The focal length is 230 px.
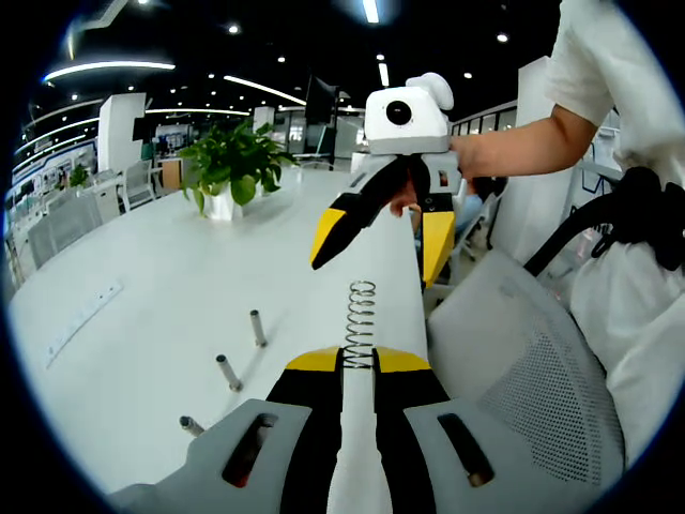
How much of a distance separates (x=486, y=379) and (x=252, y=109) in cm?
725.5

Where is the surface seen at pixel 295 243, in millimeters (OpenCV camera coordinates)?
(-137, -19, 543)

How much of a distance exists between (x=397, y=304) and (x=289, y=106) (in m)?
6.837

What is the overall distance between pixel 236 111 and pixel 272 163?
21.467ft

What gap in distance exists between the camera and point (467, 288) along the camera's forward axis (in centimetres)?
29.6

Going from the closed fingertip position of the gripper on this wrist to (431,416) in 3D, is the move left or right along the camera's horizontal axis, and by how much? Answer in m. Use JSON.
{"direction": "right", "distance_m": 0.021}

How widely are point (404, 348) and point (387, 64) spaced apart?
4938 millimetres

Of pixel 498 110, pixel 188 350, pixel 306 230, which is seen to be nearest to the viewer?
pixel 188 350

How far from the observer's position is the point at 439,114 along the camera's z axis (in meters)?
0.154

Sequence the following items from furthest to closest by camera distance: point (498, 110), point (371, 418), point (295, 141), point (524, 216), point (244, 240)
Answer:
point (295, 141), point (498, 110), point (524, 216), point (244, 240), point (371, 418)

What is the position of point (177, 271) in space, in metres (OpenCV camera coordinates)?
(-0.364, 0.042, 0.367)

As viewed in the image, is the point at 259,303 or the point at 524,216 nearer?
the point at 259,303

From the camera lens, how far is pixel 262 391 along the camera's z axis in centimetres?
20.7

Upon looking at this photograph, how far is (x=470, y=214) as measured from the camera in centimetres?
99.1

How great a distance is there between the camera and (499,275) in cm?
24.8

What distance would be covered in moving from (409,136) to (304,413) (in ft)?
0.661

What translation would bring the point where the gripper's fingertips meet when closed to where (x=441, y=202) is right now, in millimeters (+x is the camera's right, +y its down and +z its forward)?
(58, -92, 31)

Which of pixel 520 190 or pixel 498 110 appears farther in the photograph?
pixel 498 110

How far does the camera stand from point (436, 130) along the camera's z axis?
0.161 m

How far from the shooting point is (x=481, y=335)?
239 millimetres

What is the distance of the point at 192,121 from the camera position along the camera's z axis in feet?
14.365

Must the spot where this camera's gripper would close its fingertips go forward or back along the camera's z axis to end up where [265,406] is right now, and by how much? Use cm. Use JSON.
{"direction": "back", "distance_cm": 5.8}

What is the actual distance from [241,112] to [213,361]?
7.061 meters

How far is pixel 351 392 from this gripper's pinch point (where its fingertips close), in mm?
151

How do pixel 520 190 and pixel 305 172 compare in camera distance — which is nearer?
pixel 305 172

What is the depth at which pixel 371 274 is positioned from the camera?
1.503 feet

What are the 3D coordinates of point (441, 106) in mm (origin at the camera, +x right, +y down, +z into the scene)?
(81, -131, 164)
